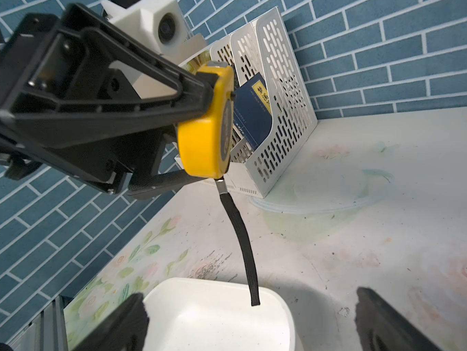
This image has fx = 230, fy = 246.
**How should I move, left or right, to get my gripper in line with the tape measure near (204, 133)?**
Left.

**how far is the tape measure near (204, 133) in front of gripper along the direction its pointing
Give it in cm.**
Approx. 4.9 cm.

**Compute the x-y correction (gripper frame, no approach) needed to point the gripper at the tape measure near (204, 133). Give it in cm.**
Left 2.2 cm, up 5.0 cm.

